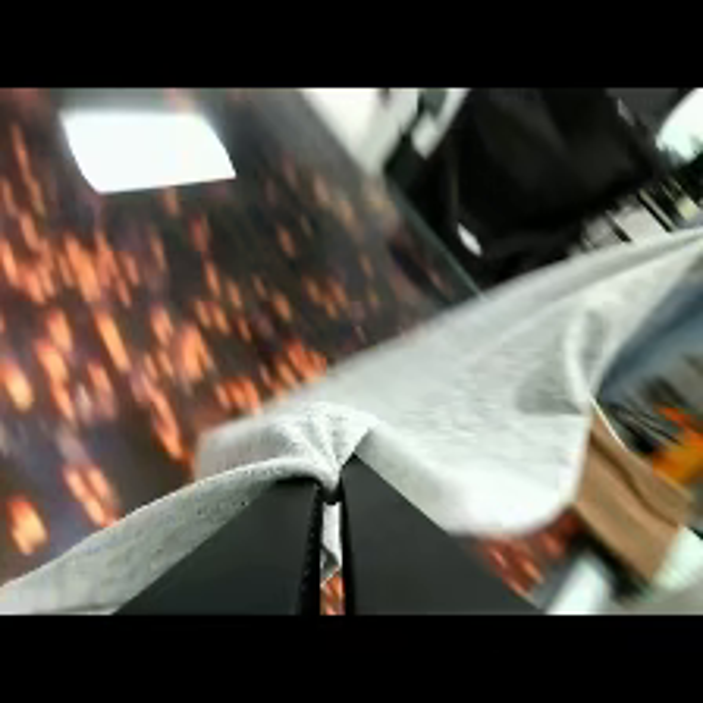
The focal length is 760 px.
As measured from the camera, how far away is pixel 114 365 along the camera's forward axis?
2.496 feet

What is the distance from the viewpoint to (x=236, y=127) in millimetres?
1207

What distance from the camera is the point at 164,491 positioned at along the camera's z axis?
701mm

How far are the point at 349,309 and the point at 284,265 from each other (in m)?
0.110

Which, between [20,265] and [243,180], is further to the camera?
[243,180]

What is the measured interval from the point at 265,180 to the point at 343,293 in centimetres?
23.1

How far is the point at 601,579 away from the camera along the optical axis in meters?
0.978

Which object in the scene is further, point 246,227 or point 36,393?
point 246,227

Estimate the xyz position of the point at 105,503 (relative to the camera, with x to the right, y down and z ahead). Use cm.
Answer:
(-19.4, 12.2, 65.7)

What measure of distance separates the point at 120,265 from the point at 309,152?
539 mm

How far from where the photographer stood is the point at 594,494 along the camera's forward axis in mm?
1050

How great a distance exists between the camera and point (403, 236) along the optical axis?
50.30 inches

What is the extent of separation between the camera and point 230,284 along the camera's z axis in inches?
37.22

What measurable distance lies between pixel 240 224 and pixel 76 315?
0.330 metres

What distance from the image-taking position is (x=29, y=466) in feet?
2.101

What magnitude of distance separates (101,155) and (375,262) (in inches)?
17.02

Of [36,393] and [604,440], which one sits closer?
[36,393]

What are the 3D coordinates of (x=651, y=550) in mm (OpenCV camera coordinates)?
(437, 253, 1018)

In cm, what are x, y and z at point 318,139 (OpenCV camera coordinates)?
(-1.6, -39.8, 133.9)

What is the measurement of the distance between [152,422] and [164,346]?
0.103m

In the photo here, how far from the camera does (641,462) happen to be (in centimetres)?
109.9
